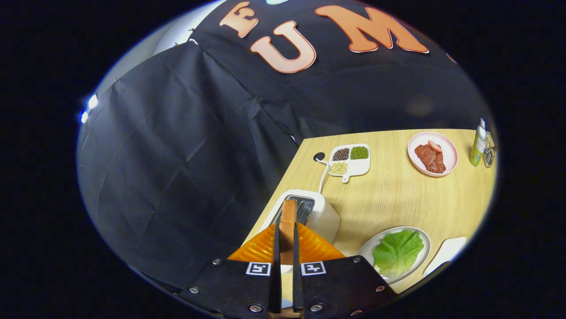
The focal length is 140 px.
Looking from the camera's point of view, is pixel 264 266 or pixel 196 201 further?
pixel 196 201

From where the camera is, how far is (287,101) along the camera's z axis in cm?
83.5

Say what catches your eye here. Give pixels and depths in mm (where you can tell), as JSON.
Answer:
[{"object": "white toaster", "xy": [320, 217], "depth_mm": 252}, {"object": "bread slice", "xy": [288, 221]}, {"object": "pale wooden table", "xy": [398, 195], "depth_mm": 322}]

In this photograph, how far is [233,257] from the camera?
2.95 inches

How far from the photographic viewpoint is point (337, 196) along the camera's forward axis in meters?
0.452

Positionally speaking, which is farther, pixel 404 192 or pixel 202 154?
pixel 202 154

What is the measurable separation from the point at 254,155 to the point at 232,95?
494 mm

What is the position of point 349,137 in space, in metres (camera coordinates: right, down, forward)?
(0.290, -0.151, 0.622)

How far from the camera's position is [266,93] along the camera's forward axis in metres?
0.832

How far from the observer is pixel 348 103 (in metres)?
0.606

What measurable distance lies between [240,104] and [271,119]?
0.827 feet

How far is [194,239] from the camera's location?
60.6 centimetres

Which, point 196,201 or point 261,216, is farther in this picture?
point 196,201

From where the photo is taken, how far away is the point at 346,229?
0.351m

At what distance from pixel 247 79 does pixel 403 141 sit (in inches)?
37.91

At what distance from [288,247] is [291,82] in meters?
0.826

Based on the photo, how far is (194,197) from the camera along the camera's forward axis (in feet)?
2.140

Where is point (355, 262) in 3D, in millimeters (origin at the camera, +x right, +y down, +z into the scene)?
(41, 67, 61)
